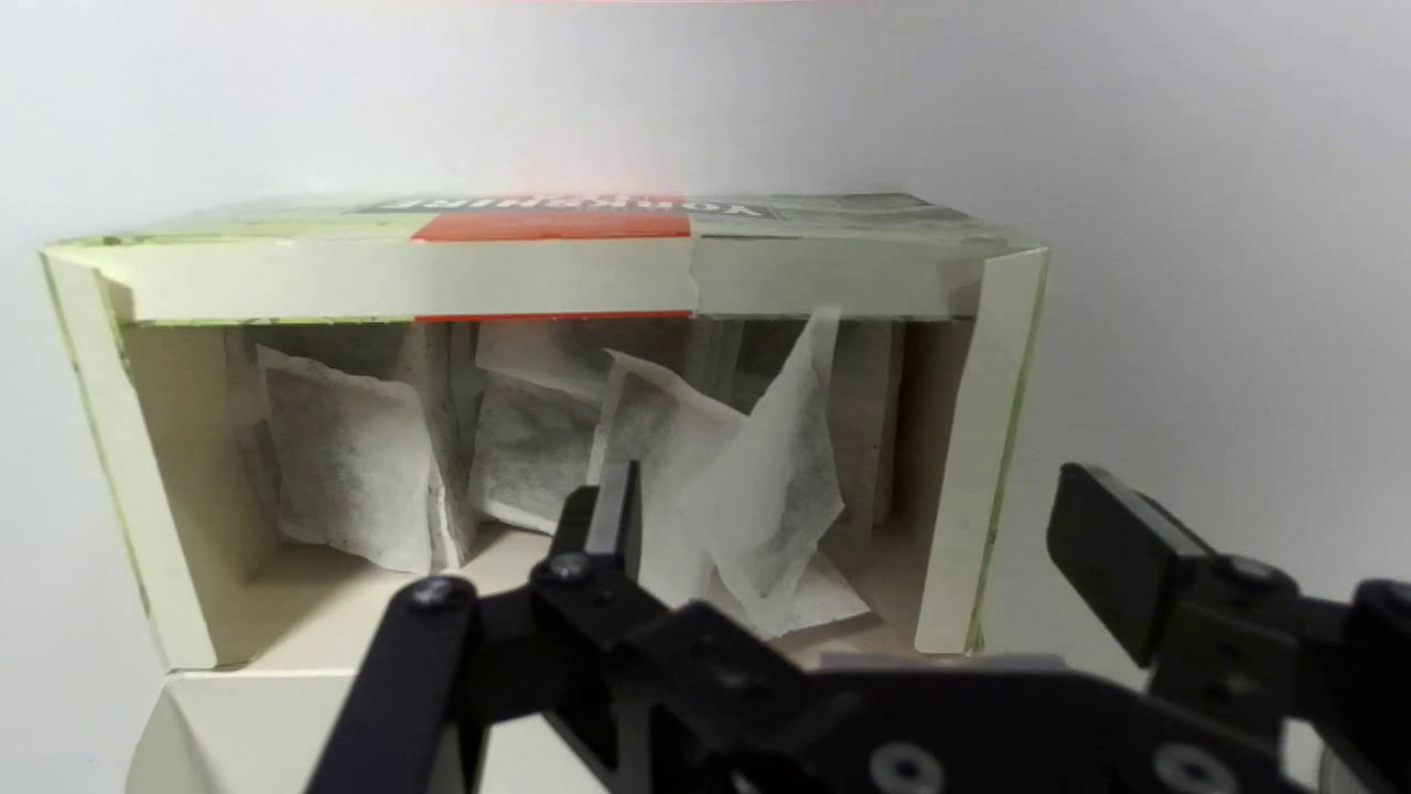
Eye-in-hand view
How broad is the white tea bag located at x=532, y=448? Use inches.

about 1.6 inches

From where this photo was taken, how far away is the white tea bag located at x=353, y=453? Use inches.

about 10.4 inches

